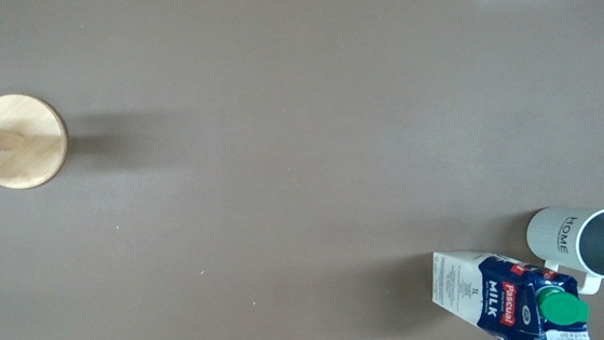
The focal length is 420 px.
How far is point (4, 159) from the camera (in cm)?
55.5
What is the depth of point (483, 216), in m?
0.577
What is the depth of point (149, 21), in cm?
55.5
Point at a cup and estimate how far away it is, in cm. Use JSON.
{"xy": [570, 240], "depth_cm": 49.3}
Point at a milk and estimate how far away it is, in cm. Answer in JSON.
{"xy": [512, 304], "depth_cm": 41.8}
